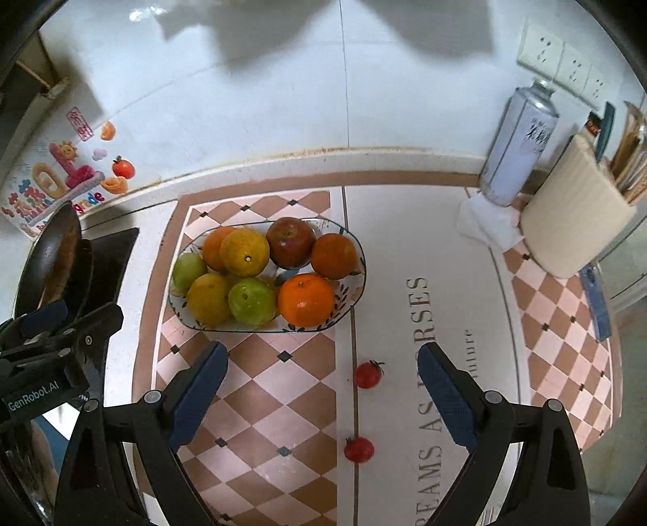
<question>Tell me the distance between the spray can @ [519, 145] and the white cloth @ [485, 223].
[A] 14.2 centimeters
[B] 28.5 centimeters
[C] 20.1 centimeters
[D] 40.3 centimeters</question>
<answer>A</answer>
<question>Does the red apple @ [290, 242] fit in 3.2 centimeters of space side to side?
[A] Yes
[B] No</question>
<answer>B</answer>
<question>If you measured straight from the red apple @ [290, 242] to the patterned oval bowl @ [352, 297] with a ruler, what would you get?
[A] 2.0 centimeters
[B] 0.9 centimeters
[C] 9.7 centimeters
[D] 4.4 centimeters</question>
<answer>C</answer>
